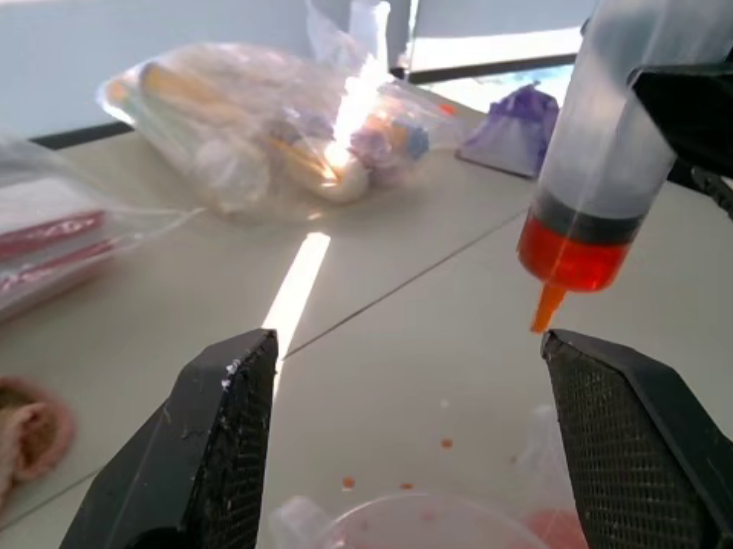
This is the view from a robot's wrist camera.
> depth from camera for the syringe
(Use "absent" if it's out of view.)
I'd say 18.3 cm.
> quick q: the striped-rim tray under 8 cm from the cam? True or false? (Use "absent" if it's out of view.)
absent
